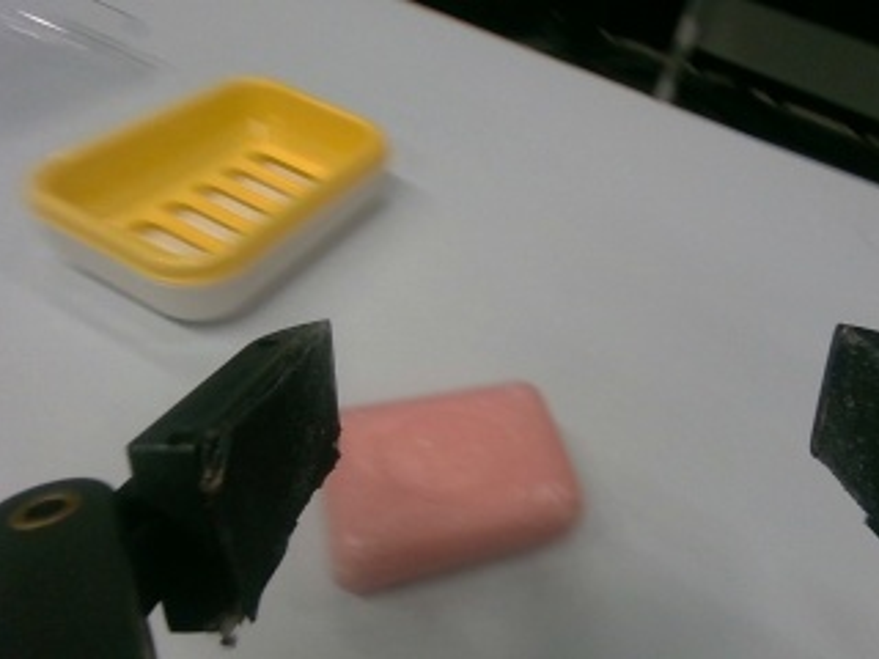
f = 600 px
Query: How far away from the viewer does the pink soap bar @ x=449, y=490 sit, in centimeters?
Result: approx. 17.5 cm
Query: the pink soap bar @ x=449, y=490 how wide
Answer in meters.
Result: approx. 0.073 m
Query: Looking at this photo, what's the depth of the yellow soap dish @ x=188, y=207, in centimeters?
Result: approx. 26.3 cm
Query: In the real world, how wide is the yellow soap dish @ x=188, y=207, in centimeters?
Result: approx. 13.5 cm
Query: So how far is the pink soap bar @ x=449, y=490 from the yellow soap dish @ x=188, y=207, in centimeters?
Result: approx. 18.3 cm
